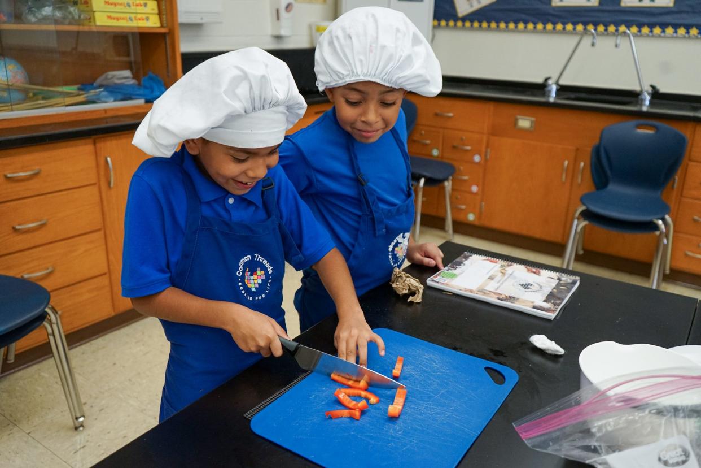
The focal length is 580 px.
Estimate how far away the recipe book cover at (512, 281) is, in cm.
125.2
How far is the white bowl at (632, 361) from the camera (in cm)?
83.5
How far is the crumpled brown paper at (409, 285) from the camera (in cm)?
119.4
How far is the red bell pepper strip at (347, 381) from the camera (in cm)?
88.4
